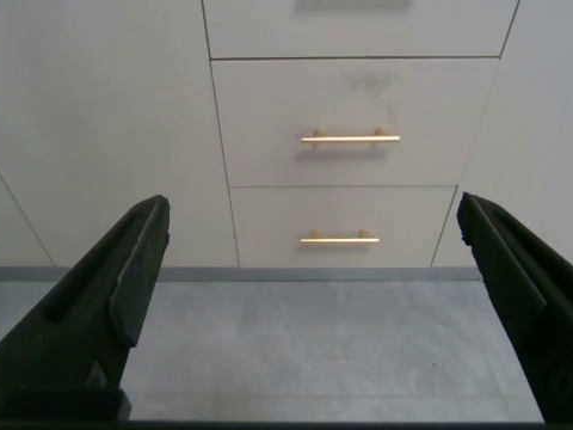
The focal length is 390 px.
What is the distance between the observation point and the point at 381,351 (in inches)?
28.23

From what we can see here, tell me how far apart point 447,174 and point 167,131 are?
0.450 m

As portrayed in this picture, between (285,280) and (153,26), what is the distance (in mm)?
536

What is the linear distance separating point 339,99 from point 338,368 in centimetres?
46.6

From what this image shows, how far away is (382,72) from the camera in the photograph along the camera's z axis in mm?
519

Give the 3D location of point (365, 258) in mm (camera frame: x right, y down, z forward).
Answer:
(164, 90, 805)

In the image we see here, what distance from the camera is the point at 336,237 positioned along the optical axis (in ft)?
2.461

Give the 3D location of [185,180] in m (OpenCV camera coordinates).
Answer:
(-0.168, -0.057, 0.652)

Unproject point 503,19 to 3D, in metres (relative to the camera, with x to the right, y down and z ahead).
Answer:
(0.266, -0.240, 0.473)

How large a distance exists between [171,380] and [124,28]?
0.576 m

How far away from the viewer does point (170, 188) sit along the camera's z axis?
663 mm

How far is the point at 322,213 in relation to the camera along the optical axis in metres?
0.702

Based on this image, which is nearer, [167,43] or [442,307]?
[167,43]

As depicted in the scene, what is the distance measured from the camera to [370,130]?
1.917 ft

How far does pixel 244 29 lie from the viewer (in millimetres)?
482

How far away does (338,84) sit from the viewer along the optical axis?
0.531 metres

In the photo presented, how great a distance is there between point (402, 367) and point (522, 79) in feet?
1.649

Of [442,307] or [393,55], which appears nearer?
[393,55]

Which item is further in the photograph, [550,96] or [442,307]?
[442,307]

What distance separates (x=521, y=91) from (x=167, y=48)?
1.586ft

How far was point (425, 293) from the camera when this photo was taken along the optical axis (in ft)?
2.606
